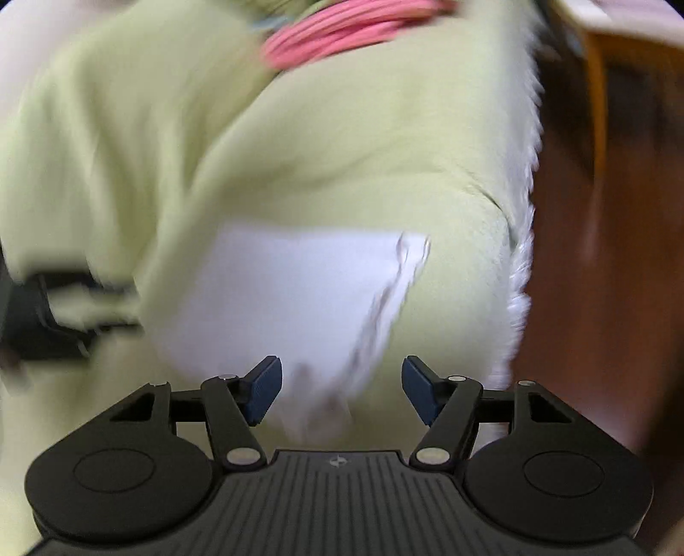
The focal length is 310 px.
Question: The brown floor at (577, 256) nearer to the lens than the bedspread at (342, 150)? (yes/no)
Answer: No.

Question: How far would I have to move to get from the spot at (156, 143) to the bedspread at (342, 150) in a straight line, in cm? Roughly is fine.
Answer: 43 centimeters.

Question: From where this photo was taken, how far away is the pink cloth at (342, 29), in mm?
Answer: 479 millimeters.

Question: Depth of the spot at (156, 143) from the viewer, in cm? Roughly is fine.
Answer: 52 centimeters.

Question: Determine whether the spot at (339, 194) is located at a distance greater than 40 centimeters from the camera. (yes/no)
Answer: No.

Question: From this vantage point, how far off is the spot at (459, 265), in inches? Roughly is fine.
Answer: 10 inches.

